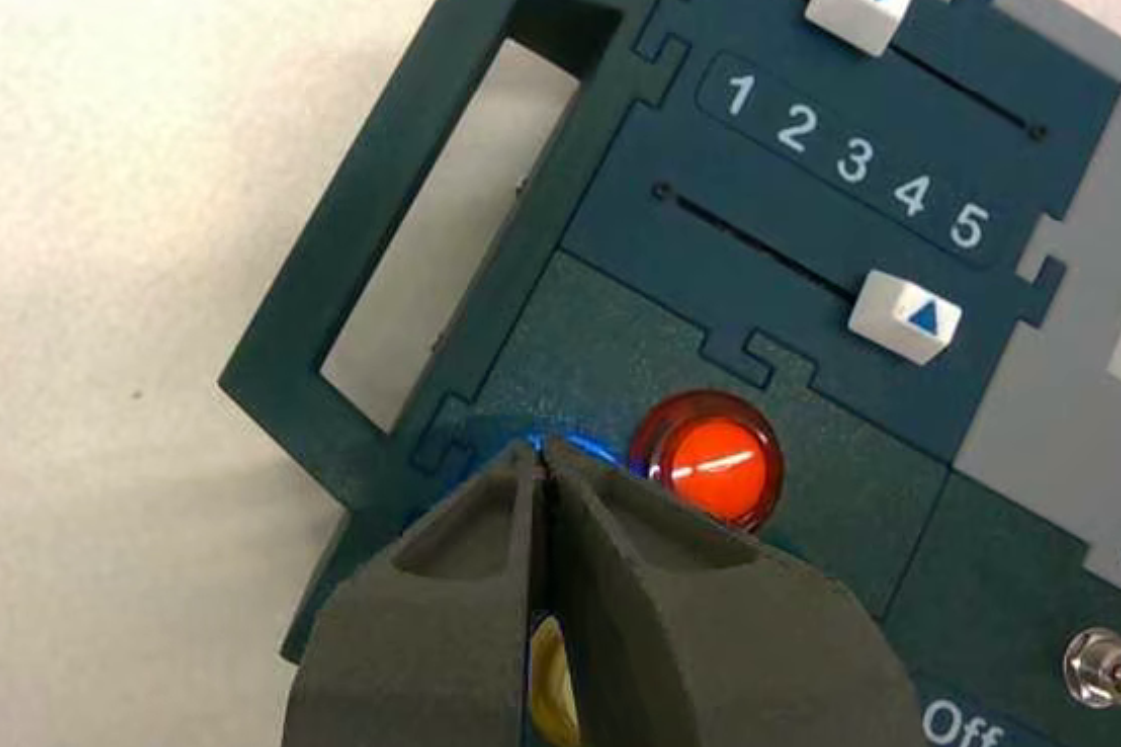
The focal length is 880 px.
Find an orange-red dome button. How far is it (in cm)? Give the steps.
Position in the image: (703, 458)
Edge pixels: (648, 415), (779, 487)
Size in pixels = √((779 − 648)² + (487 − 415)²) = 149 px
True size ≈ 3.1 cm
Depth = focal length × true size / size in pixels = 880 × 3.1 / 149 = 18.3 cm
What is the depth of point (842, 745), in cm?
6.9
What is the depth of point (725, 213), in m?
0.19
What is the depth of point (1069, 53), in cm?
20.0
